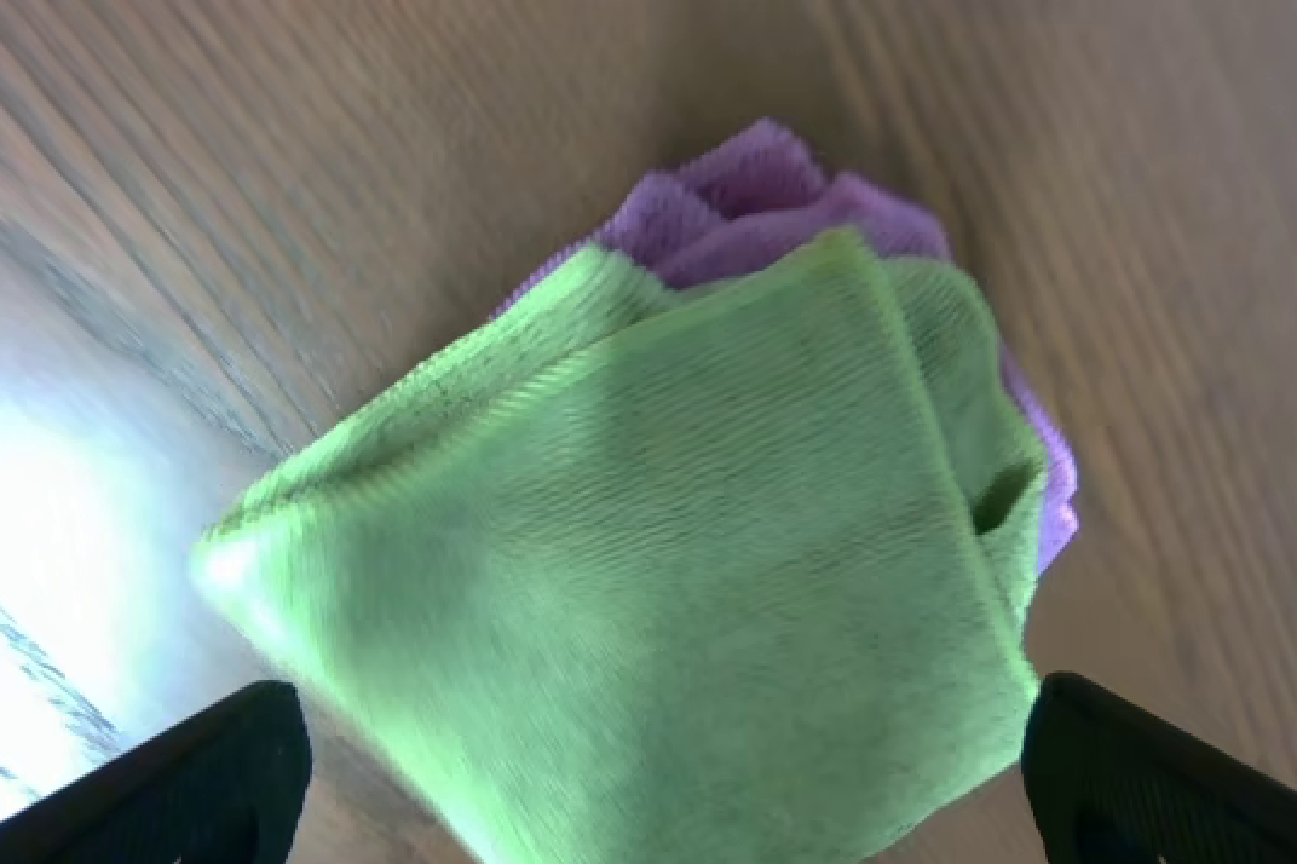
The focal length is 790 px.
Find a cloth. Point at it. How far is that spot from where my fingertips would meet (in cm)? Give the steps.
Where the fingertips would meet: pixel (644, 716), depth ≈ 9.5 cm
Cloth: pixel (627, 567), depth ≈ 15.8 cm
Ahead = object depth - fingertip depth = 15.8 - 9.5 = 6.3 cm
Right of the fingertips ≈ -0.4 cm
Down from the fingertips ≈ -0.8 cm
Straight-line distance = √(ahead² + right² + down²) = √(6.3² + (-0.4)² + (-0.8)²) = 6.4 cm
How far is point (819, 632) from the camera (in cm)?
16.7
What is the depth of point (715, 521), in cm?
15.7
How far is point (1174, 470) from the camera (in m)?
0.29
